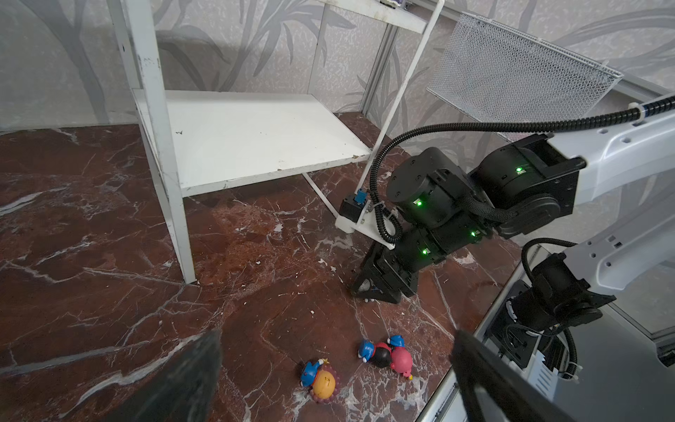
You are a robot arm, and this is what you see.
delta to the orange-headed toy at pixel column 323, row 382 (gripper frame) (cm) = left: 1.3, down: 20.7, forward: 10.3
